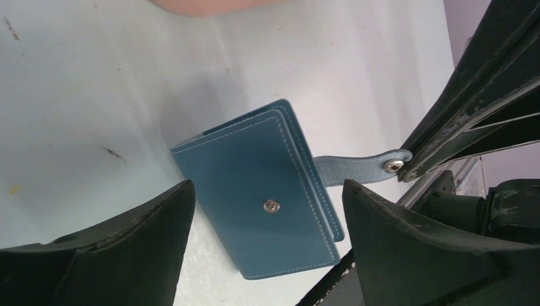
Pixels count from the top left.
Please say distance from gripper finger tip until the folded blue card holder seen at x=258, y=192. 1.2 cm
